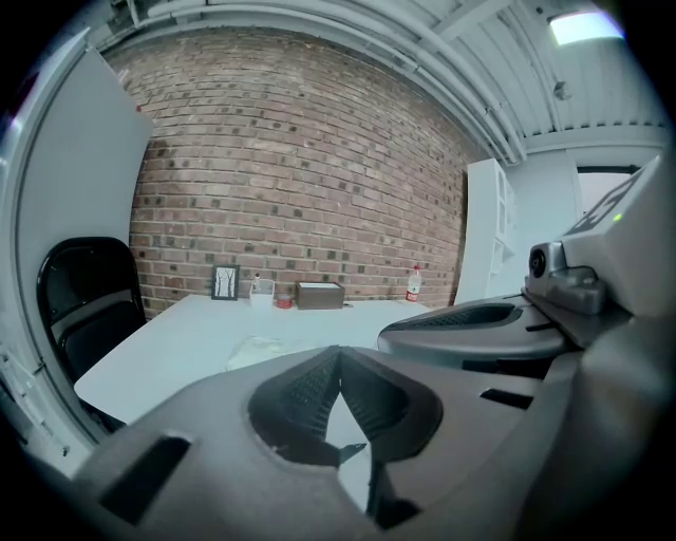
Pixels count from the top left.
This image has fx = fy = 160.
**Question:** What's the camera's distance to point (x=228, y=268), in inches? Answer in a sentence.
**Answer:** The z-distance from the camera to point (x=228, y=268) is 23.3 inches.

**Question:** Which is nearer to us in this shot, point (x=463, y=334) or point (x=352, y=278)? Answer in a sentence.
**Answer:** Between point (x=352, y=278) and point (x=463, y=334), the nearer to the camera turns out to be point (x=463, y=334).

**Question:** How far apart are point (x=449, y=220) and point (x=236, y=235) in real space, point to point, in inches? Answer in a sentence.
**Answer:** As the crow flies, point (x=449, y=220) to point (x=236, y=235) is 54.8 inches.

